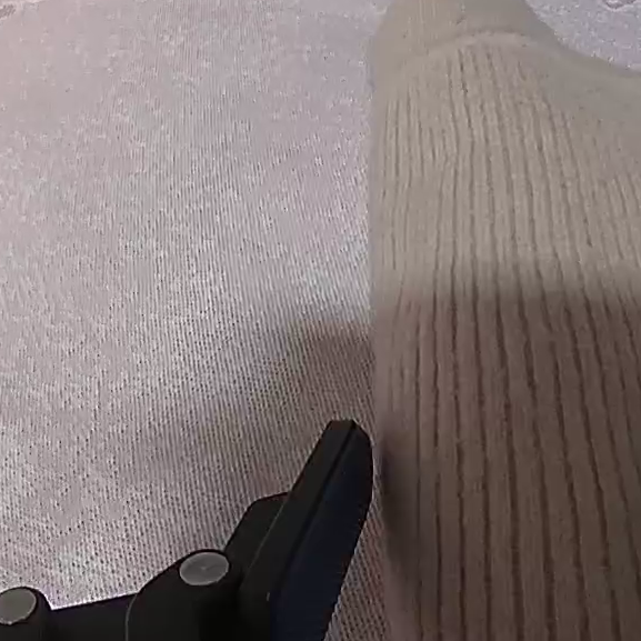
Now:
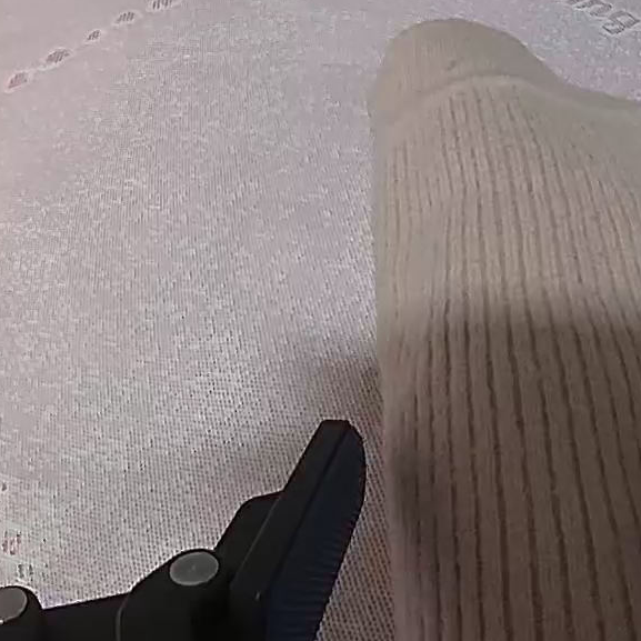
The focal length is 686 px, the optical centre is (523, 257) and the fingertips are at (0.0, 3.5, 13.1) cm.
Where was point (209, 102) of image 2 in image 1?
[202, 43]
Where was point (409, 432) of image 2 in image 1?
[409, 387]
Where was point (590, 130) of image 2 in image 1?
[597, 95]
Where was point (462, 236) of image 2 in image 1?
[471, 190]
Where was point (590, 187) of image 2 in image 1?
[598, 151]
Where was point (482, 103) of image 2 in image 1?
[493, 59]
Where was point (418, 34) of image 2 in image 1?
out of view
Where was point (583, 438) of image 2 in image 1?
[594, 406]
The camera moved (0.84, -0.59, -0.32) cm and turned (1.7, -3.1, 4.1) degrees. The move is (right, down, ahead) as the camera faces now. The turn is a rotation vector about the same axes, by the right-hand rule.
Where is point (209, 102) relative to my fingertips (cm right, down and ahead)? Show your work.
In image 1: (202, 43)
Lens distortion: too large to triangulate
Depth by eye ≈ 25.6 cm
Right of the camera ≈ -12.9 cm
Down from the camera ≈ -6.4 cm
Offset = (right, down, depth) - fingertips = (-12.9, -6.4, 25.6) - (0.0, 3.5, 13.1) = (-12.9, -9.9, 12.5) cm
If I closed now, would that point be between the fingertips? no
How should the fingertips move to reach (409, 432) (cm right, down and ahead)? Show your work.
In image 1: (409, 387)
Lens distortion: small
Without the rotation = (409, 387) rotated by (-1.7, 3.1, -4.1) degrees = (456, 414)
Disparity in x = 456 - 409 = 47 px
Pixels from centre = 456 - 523 = -67 px
Depth = (focal length · move right - pixels from centre · move ahead) / disparity = (686 · 0.84 - (-67) · (-0.32)) / 47 = (576.24 - 21.44) / 47 = 554.8 / 47 = 11.8 cm
Right of the camera = (x - centre x) · depth / focal length = (409 - 523) · 11.8 / 686 = -2.0 cm
Down from the camera = (y - centre y) · depth / focal length = (432 - 257) · 11.8 / 686 = 3.0 cm
Offset = (right, down, depth) - fingertips = (-2.0, 3.0, 11.8) - (0.0, 3.5, 13.1) = (-2.0, -0.5, -1.3) cm
If I closed now, would that point be between the fingertips? maybe
